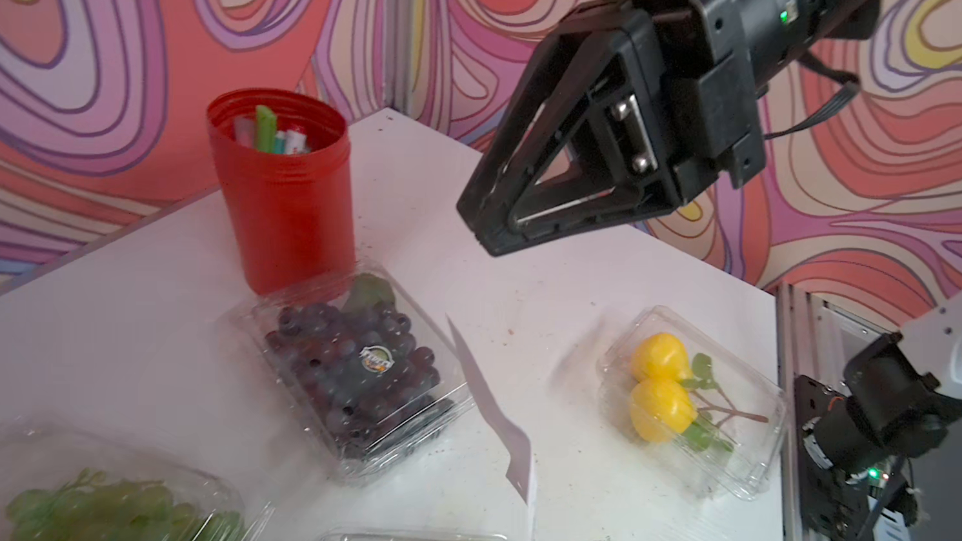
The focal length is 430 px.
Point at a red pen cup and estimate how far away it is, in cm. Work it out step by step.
Location: (289, 193)
Endpoints: (224, 198), (349, 171)
Span in the image = sqrt((349 - 224)**2 + (198 - 171)**2) = 128 px
Physical span ~ 10.5 cm
Distance = focal length * physical span / span in the image = 430 * 10.5 / 128 = 35.3 cm
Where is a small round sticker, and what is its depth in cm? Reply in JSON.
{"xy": [375, 355], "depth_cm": 34.4}
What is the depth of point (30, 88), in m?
0.364
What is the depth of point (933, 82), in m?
0.518
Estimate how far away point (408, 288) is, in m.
0.492
